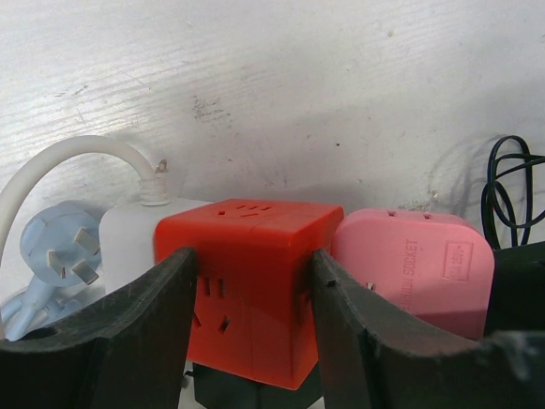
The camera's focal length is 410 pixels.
<question>Someone faces the lens and wants the red cube socket. Starting from the pink plug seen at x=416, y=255, which way should they reach, their right or left?</question>
<answer>Right</answer>
<question>Trimming one side off the image so that the pink plug stays in, which side goes, the left or right?</question>
<answer>Left</answer>
